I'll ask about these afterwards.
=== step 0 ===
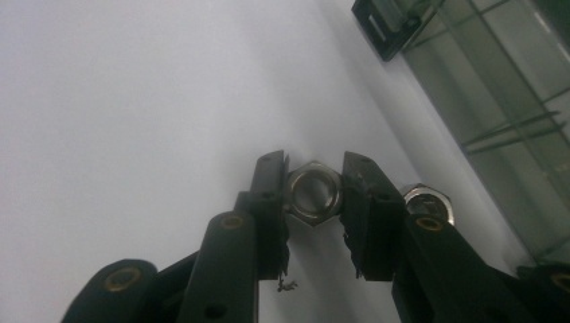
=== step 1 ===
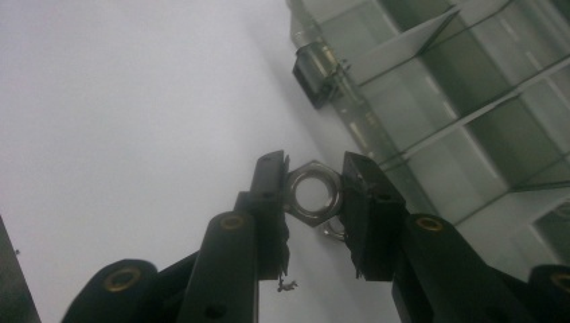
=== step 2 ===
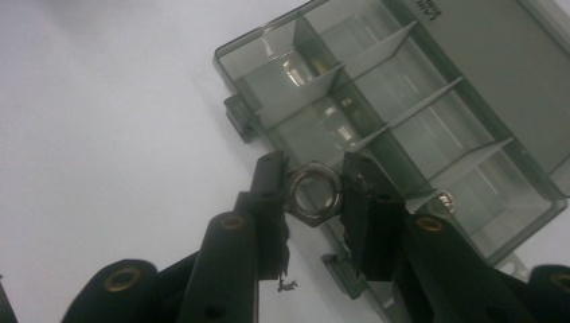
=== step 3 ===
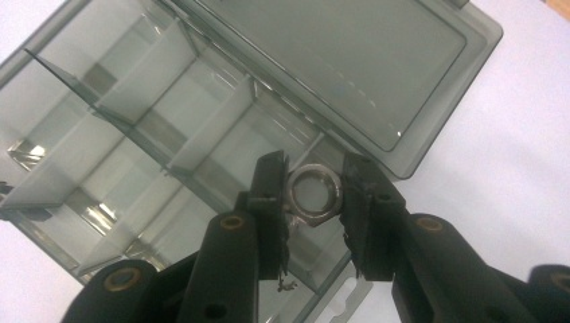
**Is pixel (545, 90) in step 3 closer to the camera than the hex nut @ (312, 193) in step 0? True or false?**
False

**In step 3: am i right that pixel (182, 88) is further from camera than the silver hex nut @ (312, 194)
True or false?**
True

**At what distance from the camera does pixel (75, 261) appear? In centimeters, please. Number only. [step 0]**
11.2

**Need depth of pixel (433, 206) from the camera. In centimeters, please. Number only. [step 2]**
17.3

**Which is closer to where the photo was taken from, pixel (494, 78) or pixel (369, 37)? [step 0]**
pixel (494, 78)

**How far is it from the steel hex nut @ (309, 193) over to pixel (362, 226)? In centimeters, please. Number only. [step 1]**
2.5

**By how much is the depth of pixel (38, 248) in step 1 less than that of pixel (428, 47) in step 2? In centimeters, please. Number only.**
4.4

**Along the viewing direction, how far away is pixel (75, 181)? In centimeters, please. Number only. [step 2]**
20.0

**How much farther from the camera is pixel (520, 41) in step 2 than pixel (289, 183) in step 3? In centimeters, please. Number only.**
14.3

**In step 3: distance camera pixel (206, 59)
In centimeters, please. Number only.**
19.0

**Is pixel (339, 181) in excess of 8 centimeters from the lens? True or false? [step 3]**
True

